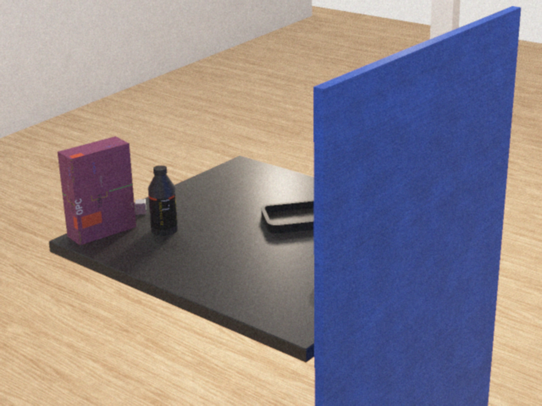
the bottle at [162, 203] range from camera - 217 centimetres.
spatial distance the box at [97, 189] to the bottle at [162, 203] - 14 centimetres.
d(the spot at [308, 162], the spot at [262, 217]) - 244 centimetres.
range to the spot at [152, 200] - 217 centimetres.
more distant: the spot at [262, 217] or the spot at [507, 400] - The spot at [507, 400].
sensor-to-box at [97, 189] distance - 215 centimetres.
